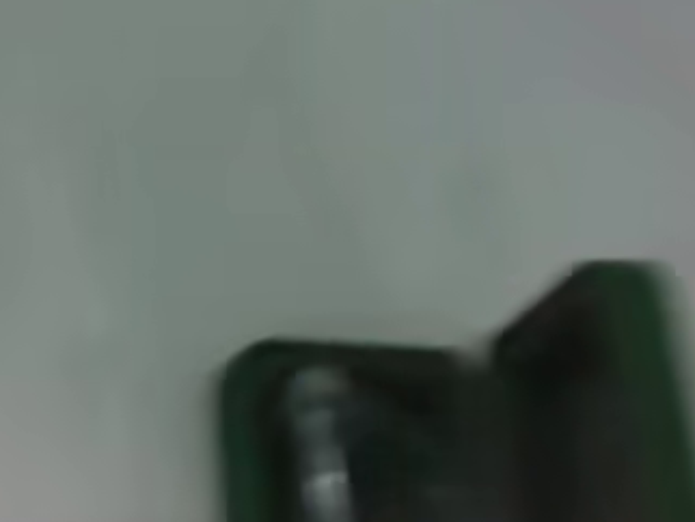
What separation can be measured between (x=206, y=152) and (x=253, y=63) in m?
0.03

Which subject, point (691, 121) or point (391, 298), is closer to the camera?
point (391, 298)

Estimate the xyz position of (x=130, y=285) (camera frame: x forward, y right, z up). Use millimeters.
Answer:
(274, -46, -5)

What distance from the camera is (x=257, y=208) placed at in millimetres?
299

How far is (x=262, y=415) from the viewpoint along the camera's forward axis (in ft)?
0.91

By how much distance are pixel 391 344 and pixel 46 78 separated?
100 millimetres

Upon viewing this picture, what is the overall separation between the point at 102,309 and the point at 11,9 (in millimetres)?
69

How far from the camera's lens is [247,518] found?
266 millimetres

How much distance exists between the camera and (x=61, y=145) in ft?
0.90

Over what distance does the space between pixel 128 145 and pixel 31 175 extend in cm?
2.5

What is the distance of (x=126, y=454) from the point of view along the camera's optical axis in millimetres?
262

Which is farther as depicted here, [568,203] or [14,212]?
[568,203]

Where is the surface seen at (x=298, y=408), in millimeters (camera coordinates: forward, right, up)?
(281, -10, -32)

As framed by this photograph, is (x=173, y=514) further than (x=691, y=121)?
No

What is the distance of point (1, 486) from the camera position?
246mm

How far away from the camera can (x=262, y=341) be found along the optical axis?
283mm

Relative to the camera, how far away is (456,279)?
1.066ft
